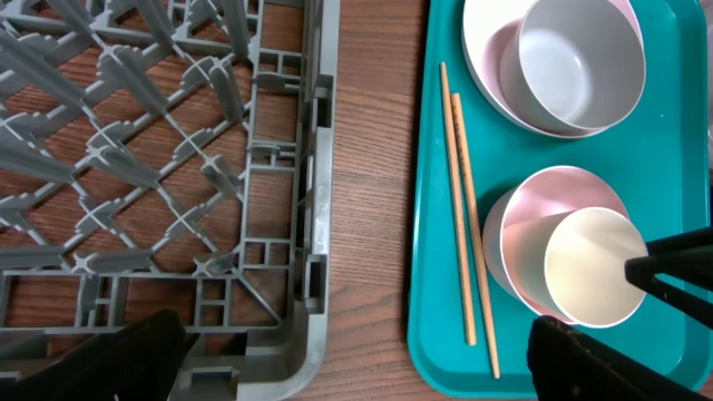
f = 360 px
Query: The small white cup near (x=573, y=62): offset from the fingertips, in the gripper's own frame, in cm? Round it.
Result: Move the gripper 21 centimeters to the right, 4 centimeters up and 30 centimeters forward.
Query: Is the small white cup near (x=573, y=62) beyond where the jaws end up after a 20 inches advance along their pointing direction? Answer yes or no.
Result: no
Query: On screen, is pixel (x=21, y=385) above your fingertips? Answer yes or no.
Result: No.
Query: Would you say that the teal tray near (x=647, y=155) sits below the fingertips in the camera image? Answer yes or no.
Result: No.
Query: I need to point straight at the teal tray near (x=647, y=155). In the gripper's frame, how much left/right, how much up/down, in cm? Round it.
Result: In the gripper frame, pointing the fingers straight at the teal tray near (x=647, y=155) calls for a shift of 29 centimeters to the right and 4 centimeters down.
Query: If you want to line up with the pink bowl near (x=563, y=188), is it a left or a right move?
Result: Easy: right.
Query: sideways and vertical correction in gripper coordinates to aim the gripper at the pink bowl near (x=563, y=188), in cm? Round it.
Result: To line the gripper up with the pink bowl near (x=563, y=188) in its own frame, it should move 17 centimeters to the right and 5 centimeters down.
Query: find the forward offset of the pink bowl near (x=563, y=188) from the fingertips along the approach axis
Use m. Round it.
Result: 0.20 meters more.
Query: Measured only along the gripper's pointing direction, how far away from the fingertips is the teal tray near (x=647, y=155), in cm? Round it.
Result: That'd be 27 centimeters.
